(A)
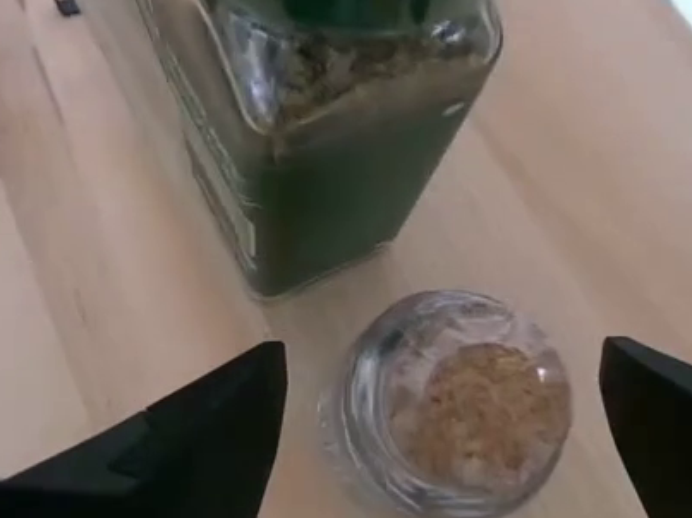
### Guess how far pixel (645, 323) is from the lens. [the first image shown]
6.3 inches

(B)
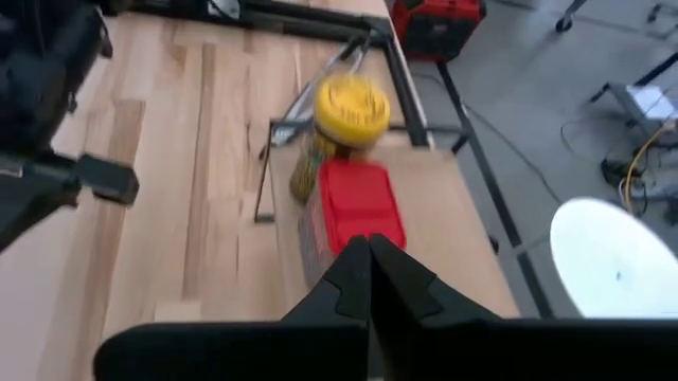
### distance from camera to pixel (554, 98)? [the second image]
93.6 inches

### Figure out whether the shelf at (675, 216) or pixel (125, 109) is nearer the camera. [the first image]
the shelf at (675, 216)

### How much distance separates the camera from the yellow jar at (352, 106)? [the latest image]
8.3 inches

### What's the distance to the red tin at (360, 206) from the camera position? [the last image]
8.2 inches

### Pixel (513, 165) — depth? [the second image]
75.1 inches

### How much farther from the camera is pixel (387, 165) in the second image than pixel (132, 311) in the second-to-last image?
2.0 inches

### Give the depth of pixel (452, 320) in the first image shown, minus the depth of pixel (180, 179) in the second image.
-13.5 inches

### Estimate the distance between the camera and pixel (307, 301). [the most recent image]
2.6 inches

